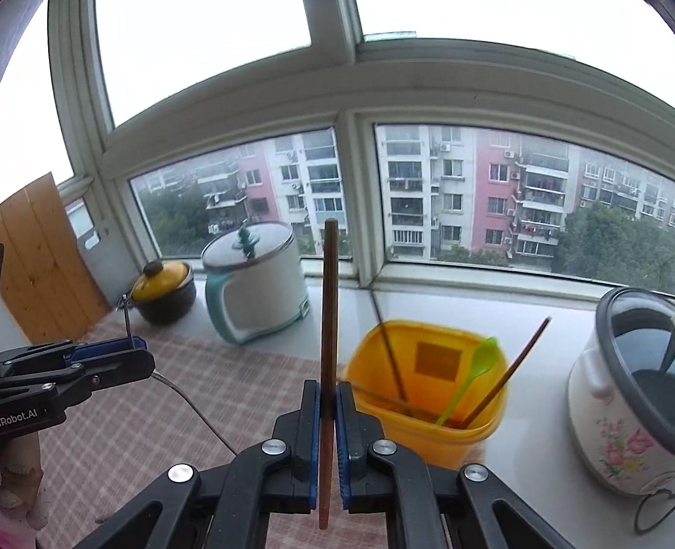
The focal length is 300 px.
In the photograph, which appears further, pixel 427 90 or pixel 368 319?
pixel 368 319

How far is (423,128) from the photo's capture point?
1.512 feet

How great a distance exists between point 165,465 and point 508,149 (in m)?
0.736

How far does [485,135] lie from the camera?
0.432 meters

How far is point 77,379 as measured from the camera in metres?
0.101

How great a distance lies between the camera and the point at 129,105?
532 mm

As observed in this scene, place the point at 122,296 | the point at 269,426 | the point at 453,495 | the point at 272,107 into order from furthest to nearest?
the point at 122,296 → the point at 272,107 → the point at 269,426 → the point at 453,495

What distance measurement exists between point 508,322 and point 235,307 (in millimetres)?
468

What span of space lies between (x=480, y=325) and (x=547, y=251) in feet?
0.756

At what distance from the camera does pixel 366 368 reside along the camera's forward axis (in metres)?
0.285

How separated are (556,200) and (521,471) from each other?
46.2 cm

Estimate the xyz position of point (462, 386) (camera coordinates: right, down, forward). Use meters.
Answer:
(0.125, 0.106, 0.261)

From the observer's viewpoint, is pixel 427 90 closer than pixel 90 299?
Yes

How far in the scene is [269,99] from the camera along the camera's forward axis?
0.437m

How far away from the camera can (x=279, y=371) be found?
440 mm

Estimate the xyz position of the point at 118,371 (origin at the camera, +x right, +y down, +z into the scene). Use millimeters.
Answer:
(-120, 50, 126)

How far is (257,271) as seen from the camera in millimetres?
451

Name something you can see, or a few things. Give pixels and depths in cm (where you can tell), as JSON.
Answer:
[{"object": "brown chopstick", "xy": [329, 312], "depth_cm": 10.7}, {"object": "yellow bin", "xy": [426, 400], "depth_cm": 33.3}, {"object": "flowered rice cooker", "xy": [645, 390]}, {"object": "green spoon", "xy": [470, 376], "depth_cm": 25.8}]
